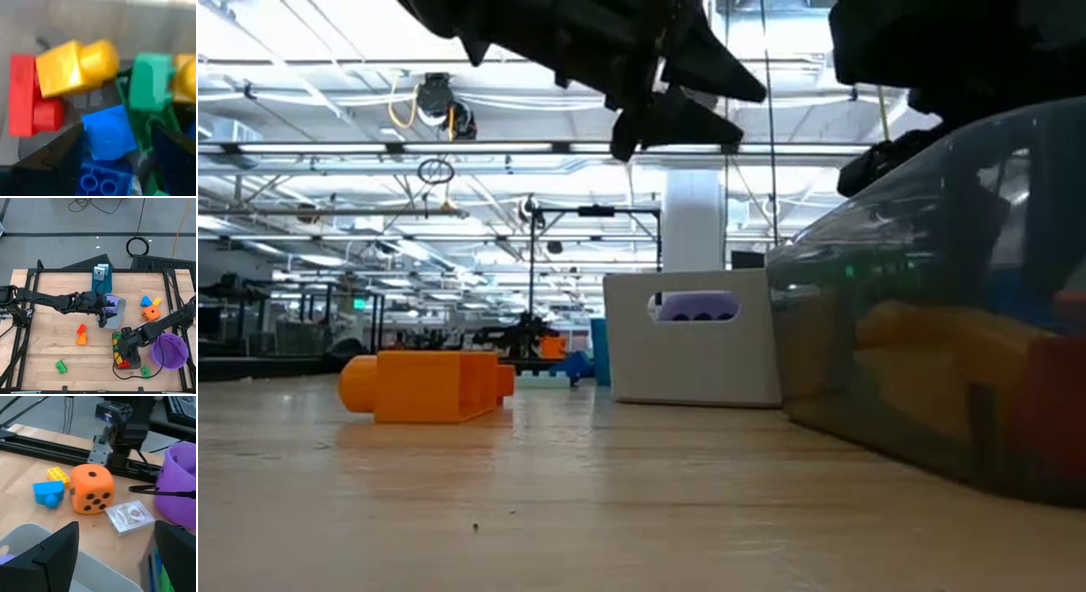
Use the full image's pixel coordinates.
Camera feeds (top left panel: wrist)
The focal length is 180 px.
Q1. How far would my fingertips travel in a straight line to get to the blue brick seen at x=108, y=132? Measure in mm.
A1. 8 mm

